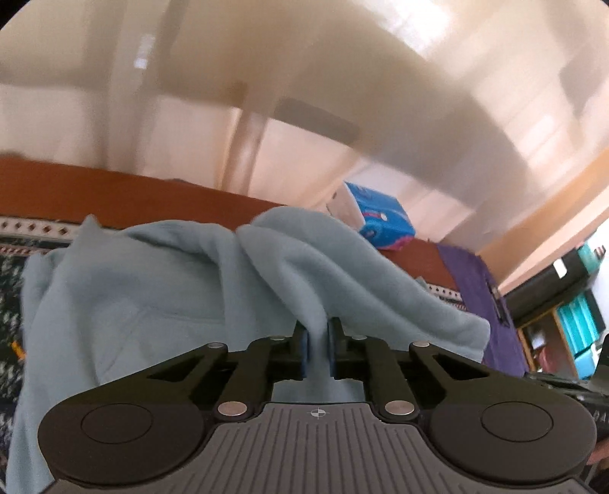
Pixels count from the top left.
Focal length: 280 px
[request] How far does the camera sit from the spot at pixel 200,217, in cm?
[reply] The camera is 34.7 centimeters from the spot at pixel 200,217.
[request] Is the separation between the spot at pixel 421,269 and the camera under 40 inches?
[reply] Yep.
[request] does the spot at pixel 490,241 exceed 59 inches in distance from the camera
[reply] Nope.
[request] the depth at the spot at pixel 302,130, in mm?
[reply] Around 383 millimeters.
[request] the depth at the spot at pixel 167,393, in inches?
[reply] Roughly 2.4 inches.
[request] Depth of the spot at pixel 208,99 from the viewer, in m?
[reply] Estimated at 0.305 meters.
